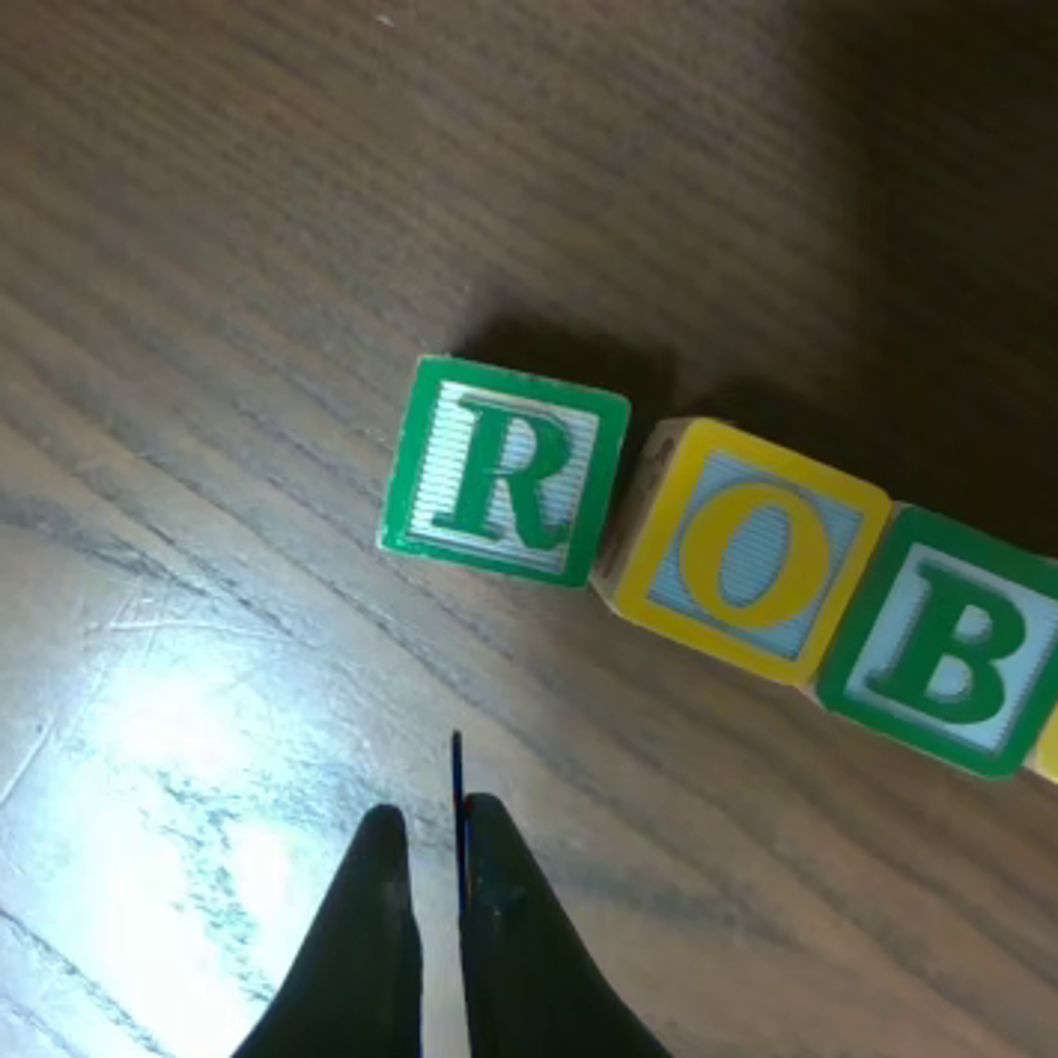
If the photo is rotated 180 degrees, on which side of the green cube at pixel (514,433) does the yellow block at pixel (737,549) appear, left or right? Left
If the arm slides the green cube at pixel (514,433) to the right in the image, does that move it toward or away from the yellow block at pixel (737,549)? Toward
